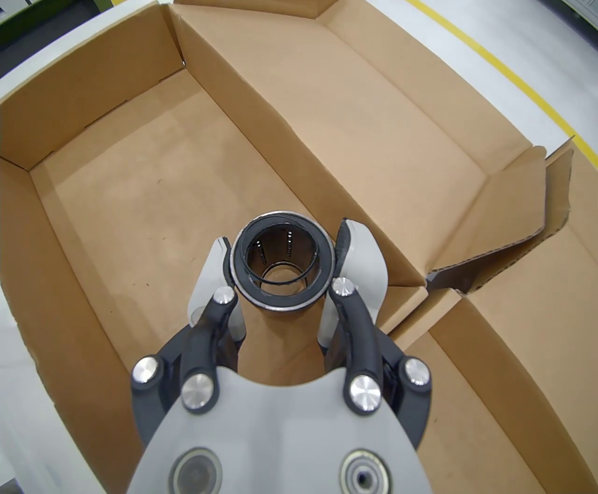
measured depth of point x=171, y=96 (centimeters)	23.6
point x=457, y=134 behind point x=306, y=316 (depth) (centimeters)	6.0
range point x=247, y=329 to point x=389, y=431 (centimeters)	15.0
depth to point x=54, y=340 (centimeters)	13.5
